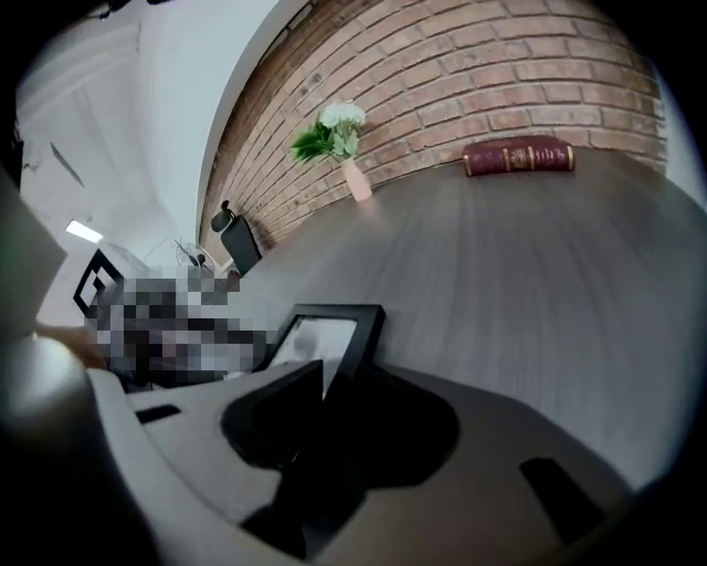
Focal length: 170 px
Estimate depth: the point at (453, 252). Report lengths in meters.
0.152 m
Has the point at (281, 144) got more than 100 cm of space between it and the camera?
no
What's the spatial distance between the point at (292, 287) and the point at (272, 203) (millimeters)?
900 mm
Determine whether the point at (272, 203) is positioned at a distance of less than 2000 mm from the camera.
yes
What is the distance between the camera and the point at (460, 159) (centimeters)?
36.3 cm
